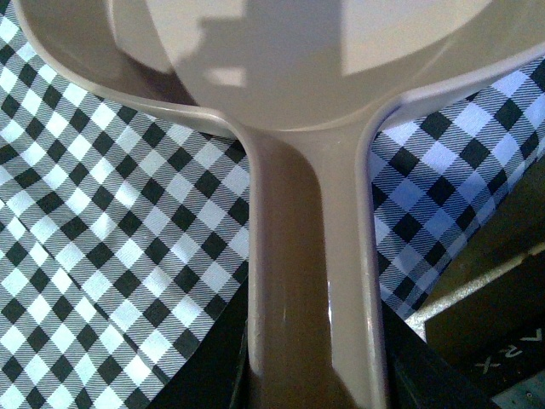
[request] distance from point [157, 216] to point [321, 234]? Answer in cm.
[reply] roughly 10.4 cm
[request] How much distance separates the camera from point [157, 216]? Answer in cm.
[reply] roughly 16.6 cm
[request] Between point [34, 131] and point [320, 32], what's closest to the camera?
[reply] point [320, 32]
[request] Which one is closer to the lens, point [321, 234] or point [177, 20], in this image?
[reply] point [321, 234]
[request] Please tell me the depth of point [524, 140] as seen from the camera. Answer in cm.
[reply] roughly 14.7 cm
